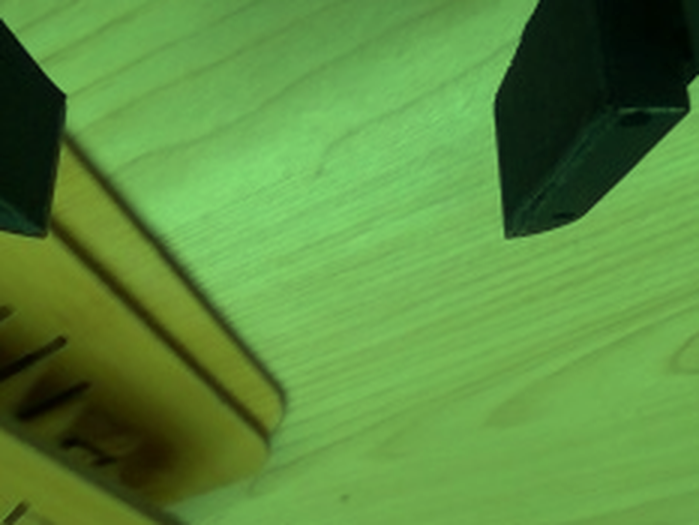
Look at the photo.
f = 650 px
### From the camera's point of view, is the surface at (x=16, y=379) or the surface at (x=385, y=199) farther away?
The surface at (x=16, y=379).

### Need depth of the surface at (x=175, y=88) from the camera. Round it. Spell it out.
Fourteen centimetres.

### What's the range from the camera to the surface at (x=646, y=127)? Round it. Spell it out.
Seven centimetres.

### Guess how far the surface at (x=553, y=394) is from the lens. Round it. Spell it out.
Eighteen centimetres.

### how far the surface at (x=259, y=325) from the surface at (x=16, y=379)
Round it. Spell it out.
Seven centimetres.

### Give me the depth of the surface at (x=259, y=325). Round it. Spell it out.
Seventeen centimetres.

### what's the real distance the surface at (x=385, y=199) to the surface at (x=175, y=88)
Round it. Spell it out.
Five centimetres.

